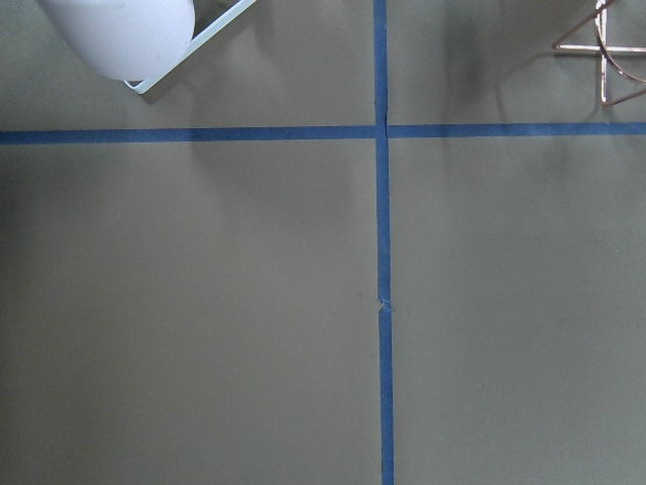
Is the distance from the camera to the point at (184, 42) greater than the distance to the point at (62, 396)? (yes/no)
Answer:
No.
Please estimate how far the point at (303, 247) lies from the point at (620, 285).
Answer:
Roughly 10 in.
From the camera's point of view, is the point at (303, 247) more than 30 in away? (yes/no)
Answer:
No.
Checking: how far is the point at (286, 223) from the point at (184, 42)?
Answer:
Roughly 6 in.
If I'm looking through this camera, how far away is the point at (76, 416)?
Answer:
Roughly 14 in.
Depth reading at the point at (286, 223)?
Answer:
Roughly 14 in.
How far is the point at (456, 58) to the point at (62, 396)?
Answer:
Roughly 16 in.
